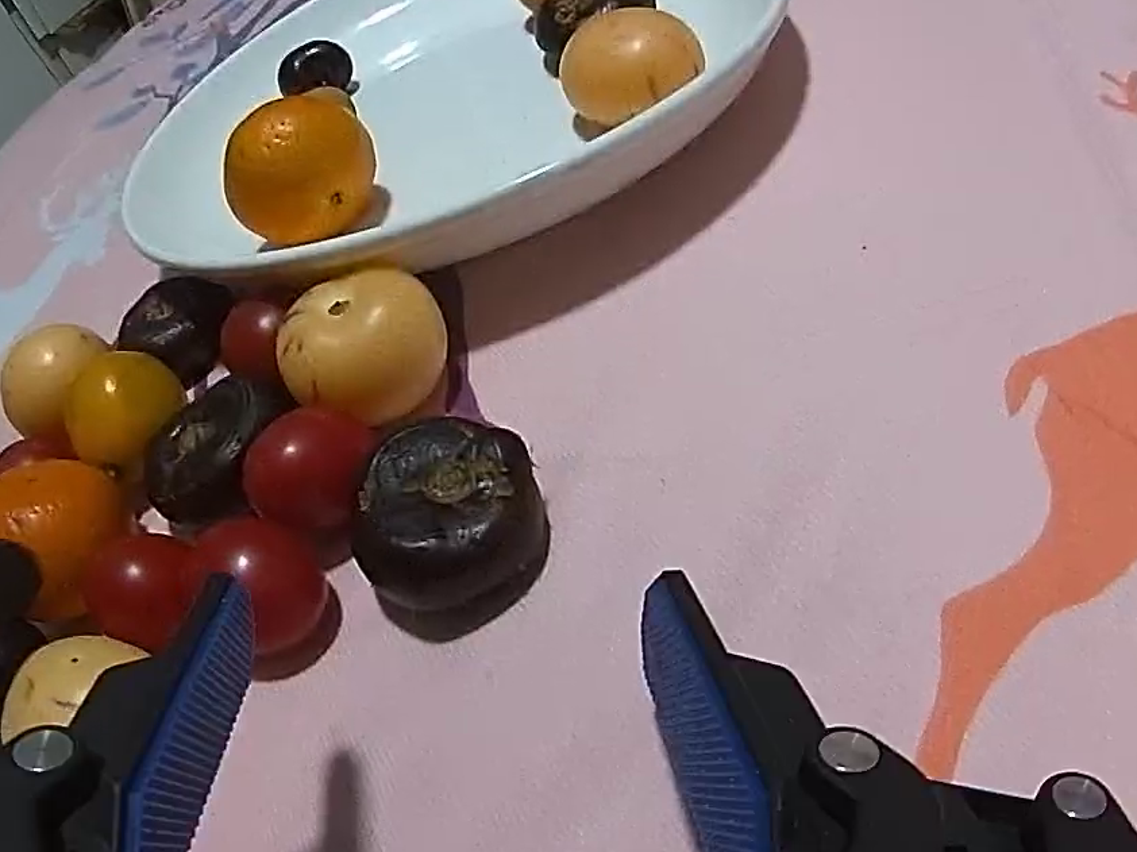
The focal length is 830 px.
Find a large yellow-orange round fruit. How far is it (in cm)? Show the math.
Pixel: (299, 162)
Edges: (223, 169), (376, 169)
Span in the image = 376 − 223 = 153 px
True span ≈ 4.6 cm
Depth = focal length × true span ÷ span in the image = 830 × 4.6 ÷ 153 = 25.0 cm
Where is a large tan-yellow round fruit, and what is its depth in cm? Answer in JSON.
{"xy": [37, 376], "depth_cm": 23.4}
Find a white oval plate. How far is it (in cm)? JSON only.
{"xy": [471, 95], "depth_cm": 29.9}
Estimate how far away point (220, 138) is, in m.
0.34
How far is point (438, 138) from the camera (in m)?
0.28
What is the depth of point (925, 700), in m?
0.11
